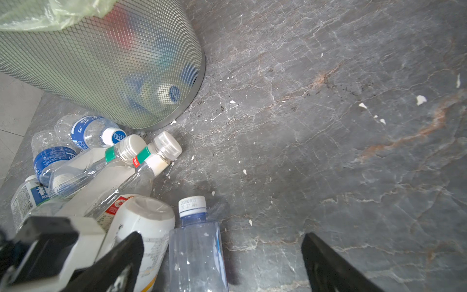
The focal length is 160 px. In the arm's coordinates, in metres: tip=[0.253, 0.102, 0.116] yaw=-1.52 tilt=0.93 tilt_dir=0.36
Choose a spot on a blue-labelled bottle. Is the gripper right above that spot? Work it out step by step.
Blue-labelled bottle: pixel (195, 243)
Where the gripper would land: (256, 228)
Offset right in the picture ≈ -0.051 m
Offset up in the picture ≈ -0.010 m
Picture right, in the arm's axes = (cos(yaw), sin(yaw)) = (cos(-1.52), sin(-1.52)) = (0.051, -0.999)
Picture up, in the arm's axes = (-sin(yaw), cos(yaw)) = (0.999, 0.051)
Move = offset right × picture right + offset up × picture up = -0.051 × (0.051, -0.999) + (-0.010) × (0.999, 0.051) = (-0.013, 0.050) m
Goal = tip + move = (0.253, 0.102) + (-0.013, 0.050) = (0.240, 0.152) m
Distance to move = √((-0.013)² + 0.050²) = 0.052 m
Lined up (within 0.02 m)? 0.052 ≥ 0.02, so no
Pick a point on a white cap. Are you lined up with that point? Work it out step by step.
White cap: pixel (192, 205)
Where the gripper would land: (256, 228)
Offset right in the picture ≈ -0.062 m
Offset up in the picture ≈ 0.023 m
Picture right, in the arm's axes = (cos(yaw), sin(yaw)) = (cos(-1.52), sin(-1.52)) = (0.051, -0.999)
Picture up, in the arm's axes = (-sin(yaw), cos(yaw)) = (0.999, 0.051)
Move = offset right × picture right + offset up × picture up = -0.062 × (0.051, -0.999) + 0.023 × (0.999, 0.051) = (0.020, 0.063) m
Goal = tip + move = (0.253, 0.102) + (0.020, 0.063) = (0.273, 0.165) m
Distance to move = √(0.020² + 0.063²) = 0.066 m
Lined up (within 0.02 m)? 0.066 ≥ 0.02, so no
